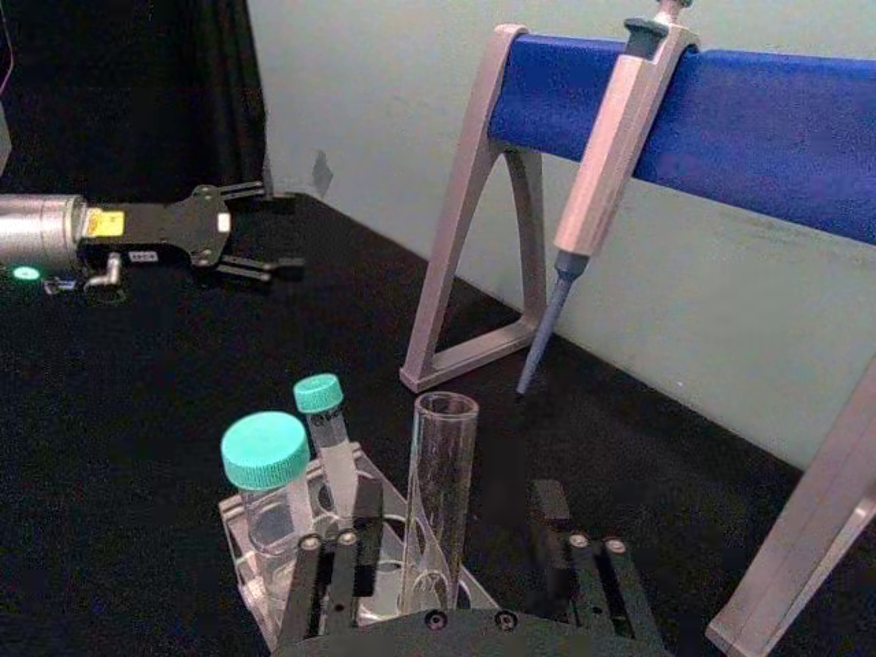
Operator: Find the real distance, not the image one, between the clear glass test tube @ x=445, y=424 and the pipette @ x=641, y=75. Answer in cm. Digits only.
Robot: 21.0
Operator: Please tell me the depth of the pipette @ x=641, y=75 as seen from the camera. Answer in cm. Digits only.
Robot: 25.9
